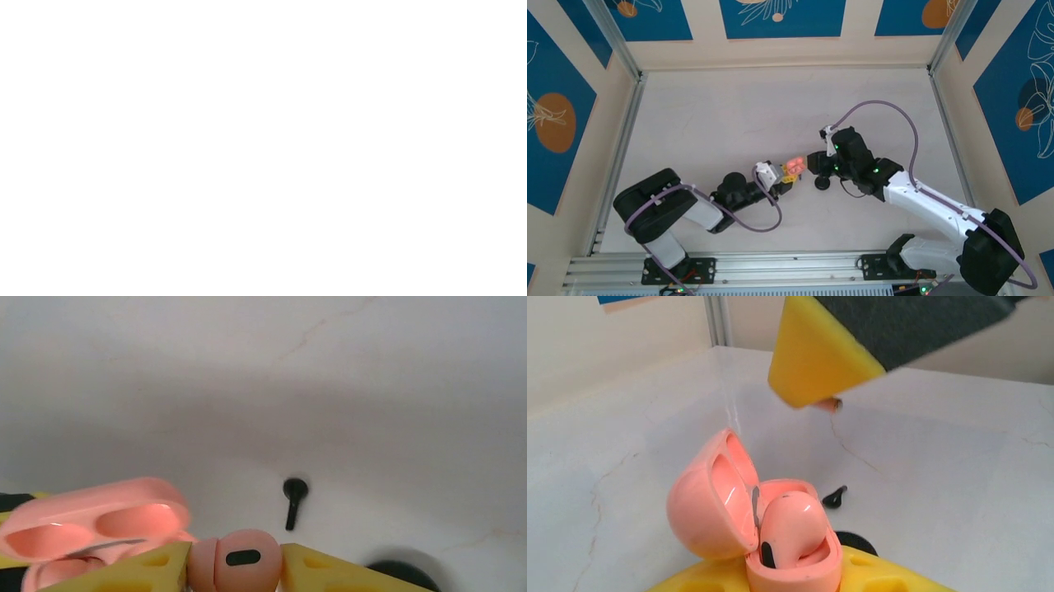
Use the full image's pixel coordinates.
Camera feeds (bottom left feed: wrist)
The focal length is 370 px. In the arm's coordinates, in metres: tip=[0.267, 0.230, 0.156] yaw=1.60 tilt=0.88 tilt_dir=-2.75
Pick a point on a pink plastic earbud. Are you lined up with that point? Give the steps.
Pink plastic earbud: pixel (236, 562)
Going straight down, the gripper lands at: (237, 560)
Gap right in the picture ≈ 0.005 m
Gap up in the picture ≈ 0.000 m
Picture right, in the arm's axes = (cos(yaw), sin(yaw)) = (cos(1.60), sin(1.60)) = (-0.029, 1.000)
Picture up, in the arm's axes = (-sin(yaw), cos(yaw)) = (-1.000, -0.029)
Move = gap right × picture right + gap up × picture up = 0.005 × (-0.029, 1.000) + 0.000 × (-1.000, -0.029) = (0.000, 0.005) m
Target = tip + move = (0.267, 0.230) + (0.000, 0.005) = (0.267, 0.235) m
Distance to move = √(0.000² + 0.005²) = 0.005 m
Lined up (within 0.02 m)? 0.005 < 0.02, so yes
